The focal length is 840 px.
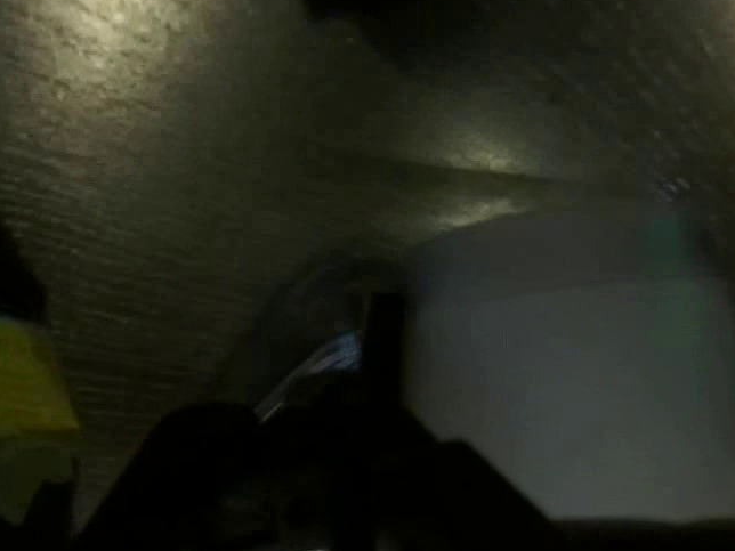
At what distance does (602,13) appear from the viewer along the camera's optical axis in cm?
17.9

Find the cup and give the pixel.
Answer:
(594, 413)

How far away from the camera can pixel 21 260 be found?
0.651 ft

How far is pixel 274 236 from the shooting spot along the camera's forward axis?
218 mm

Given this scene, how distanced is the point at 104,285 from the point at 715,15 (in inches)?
6.42

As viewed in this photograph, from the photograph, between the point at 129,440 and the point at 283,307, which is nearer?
the point at 283,307

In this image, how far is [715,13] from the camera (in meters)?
0.189

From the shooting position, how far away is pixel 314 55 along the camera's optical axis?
16.8 cm

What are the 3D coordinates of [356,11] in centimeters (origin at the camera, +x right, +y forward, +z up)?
(-0.2, 16.1, 5.1)

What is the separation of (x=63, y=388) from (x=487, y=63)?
13.1 centimetres

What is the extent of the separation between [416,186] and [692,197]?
0.336 ft

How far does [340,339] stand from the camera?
27.9 centimetres

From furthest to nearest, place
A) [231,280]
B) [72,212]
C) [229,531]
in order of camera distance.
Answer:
[231,280], [72,212], [229,531]

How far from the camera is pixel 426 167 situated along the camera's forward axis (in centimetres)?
21.0

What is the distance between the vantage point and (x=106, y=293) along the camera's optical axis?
21.9 cm

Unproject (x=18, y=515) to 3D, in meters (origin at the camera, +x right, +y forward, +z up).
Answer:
(-0.073, 0.186, -0.051)

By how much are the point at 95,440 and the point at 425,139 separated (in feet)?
0.536

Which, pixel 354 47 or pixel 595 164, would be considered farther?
pixel 595 164
